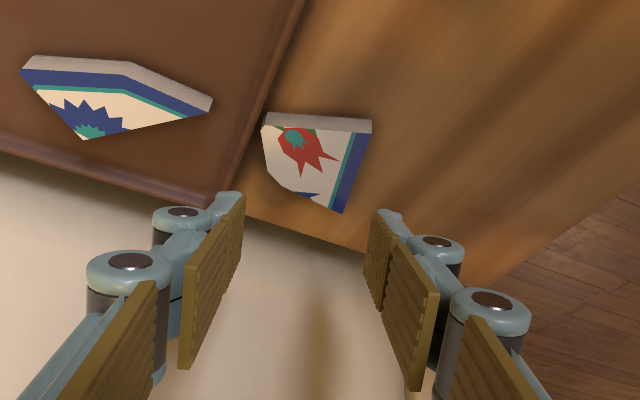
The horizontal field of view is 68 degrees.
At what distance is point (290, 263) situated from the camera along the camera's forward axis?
1.071 ft

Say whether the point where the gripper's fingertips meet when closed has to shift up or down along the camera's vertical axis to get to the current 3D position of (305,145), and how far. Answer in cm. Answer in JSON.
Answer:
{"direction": "up", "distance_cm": 4.9}

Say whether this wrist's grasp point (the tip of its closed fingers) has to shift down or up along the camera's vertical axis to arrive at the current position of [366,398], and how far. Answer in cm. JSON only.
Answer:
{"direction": "down", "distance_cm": 10.0}

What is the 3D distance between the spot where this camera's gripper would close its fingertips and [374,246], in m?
0.031

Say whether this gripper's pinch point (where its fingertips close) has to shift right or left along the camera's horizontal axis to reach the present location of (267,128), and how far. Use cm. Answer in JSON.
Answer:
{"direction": "left", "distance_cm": 2.0}

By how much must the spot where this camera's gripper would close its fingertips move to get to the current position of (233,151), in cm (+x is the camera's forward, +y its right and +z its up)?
(5.5, -4.1, 4.8)

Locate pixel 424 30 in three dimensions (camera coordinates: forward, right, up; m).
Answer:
(0.203, 0.045, 0.073)

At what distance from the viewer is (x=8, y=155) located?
0.940 ft

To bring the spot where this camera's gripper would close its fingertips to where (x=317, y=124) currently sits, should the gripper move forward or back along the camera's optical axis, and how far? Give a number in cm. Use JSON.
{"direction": "forward", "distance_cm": 3.5}

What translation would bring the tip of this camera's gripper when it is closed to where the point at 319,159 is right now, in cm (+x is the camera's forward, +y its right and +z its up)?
(4.7, 0.5, 4.3)

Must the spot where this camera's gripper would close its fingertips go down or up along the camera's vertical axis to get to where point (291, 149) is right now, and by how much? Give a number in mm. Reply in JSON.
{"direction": "up", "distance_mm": 48}

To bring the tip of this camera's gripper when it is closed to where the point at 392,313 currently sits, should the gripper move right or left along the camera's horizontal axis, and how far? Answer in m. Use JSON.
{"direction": "right", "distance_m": 0.031}

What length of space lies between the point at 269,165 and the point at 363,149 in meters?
0.051

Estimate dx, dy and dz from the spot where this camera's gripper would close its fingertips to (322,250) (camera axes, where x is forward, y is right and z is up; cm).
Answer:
(14.7, 0.8, -1.5)

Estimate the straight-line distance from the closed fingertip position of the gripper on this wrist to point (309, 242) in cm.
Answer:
14.6

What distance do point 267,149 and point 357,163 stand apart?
0.155 feet

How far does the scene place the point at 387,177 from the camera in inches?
10.63

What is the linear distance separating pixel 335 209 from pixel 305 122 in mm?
62

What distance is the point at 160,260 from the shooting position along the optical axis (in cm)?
12.6

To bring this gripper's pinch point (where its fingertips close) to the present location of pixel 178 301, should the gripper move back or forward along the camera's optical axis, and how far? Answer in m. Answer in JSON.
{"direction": "back", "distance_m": 0.055}
